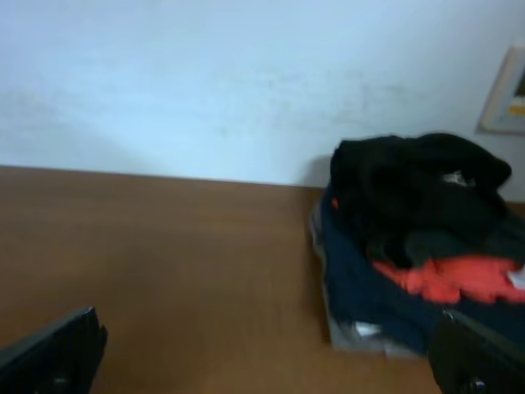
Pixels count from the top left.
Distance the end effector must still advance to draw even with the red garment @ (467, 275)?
I'd say 23.4 cm.

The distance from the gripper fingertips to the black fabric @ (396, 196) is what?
My estimate: 34.0 cm.

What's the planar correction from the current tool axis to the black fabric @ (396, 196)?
The gripper should go 14.5 cm right and 9.5 cm down.

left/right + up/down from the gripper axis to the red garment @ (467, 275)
Aligning the claw with the red garment @ (467, 275) in the end effector's frame takes 21.1 cm right and 16.0 cm down.

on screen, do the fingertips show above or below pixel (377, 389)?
The fingertips appear above pixel (377, 389) in the picture.

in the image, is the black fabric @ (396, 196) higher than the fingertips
Yes.

